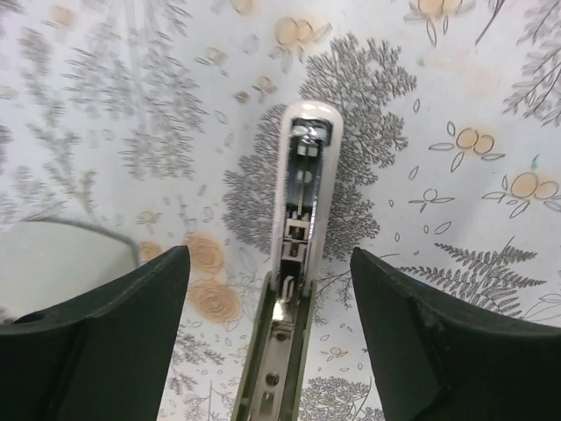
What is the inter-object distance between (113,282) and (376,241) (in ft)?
0.460

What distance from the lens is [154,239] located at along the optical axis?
23.0 centimetres

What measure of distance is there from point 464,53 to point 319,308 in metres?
0.162

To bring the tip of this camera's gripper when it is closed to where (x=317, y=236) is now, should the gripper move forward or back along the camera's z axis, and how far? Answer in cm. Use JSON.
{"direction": "forward", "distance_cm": 2.9}

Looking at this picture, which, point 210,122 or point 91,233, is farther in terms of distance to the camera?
point 91,233

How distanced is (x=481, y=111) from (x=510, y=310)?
0.119 meters

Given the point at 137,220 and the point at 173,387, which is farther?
the point at 173,387

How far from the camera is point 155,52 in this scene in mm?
171

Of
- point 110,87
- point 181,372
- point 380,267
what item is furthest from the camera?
point 181,372

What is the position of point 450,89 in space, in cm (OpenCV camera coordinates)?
(7.8, -5.4, 15.0)

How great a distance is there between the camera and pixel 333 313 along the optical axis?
22.6 centimetres

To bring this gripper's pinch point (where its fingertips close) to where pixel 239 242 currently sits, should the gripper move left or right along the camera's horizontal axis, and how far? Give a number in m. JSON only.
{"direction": "left", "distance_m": 0.020}

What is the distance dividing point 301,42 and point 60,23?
0.126 metres

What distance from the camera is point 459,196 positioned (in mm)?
171

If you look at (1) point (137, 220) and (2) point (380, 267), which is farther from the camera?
(1) point (137, 220)

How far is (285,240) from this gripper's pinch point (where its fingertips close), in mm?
24

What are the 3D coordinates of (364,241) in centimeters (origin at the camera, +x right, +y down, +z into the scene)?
(5.1, 1.6, 19.5)

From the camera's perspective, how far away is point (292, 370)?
0.160 meters

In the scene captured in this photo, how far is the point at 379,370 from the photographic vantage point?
11.4 cm

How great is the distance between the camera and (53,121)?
0.204m

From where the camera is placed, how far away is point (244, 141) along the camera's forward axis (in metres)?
0.183

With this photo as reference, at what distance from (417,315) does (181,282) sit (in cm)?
9.4

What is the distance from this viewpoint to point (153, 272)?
10.9cm

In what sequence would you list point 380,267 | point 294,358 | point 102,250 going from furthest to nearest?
point 102,250 > point 294,358 > point 380,267

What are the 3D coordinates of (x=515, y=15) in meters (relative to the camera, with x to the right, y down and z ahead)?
(0.095, -0.077, 0.133)

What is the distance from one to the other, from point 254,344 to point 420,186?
0.375 feet

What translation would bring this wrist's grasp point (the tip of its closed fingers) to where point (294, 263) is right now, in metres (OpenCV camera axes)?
(0.012, 0.007, 0.024)
